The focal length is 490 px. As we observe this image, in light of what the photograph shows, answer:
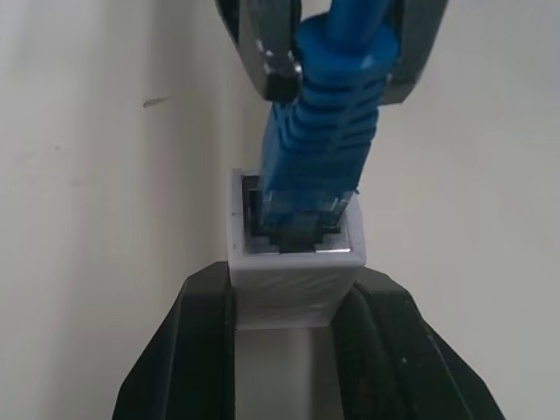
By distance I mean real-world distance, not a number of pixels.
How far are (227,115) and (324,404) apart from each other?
0.077m

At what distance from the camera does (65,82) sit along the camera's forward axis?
136 mm

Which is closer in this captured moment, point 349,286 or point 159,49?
point 349,286

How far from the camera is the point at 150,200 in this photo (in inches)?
4.58

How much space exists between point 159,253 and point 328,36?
0.067 m

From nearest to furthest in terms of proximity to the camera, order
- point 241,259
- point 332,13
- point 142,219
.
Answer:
point 332,13 → point 241,259 → point 142,219

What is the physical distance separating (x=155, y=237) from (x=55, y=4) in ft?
0.314

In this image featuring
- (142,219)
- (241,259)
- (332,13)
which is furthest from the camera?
(142,219)

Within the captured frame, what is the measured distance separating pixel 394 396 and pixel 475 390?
0.011 m

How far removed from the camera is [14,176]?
11.8 cm

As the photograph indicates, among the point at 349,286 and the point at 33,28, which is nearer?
the point at 349,286

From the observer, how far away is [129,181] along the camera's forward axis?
0.390ft

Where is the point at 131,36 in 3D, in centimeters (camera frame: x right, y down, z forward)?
(-4.5, -5.3, 14.8)

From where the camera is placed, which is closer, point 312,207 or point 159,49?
point 312,207

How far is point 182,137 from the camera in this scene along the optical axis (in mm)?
127

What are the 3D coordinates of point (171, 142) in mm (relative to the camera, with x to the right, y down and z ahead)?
(-28, -17, 126)

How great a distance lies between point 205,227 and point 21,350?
4.7cm

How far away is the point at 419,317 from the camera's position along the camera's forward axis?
74 millimetres

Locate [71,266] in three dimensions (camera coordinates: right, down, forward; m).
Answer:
(-0.046, 0.013, 0.106)

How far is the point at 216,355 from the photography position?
65 millimetres

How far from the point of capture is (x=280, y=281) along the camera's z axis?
0.263 feet

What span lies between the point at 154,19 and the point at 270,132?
0.346ft

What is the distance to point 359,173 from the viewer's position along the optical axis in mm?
68
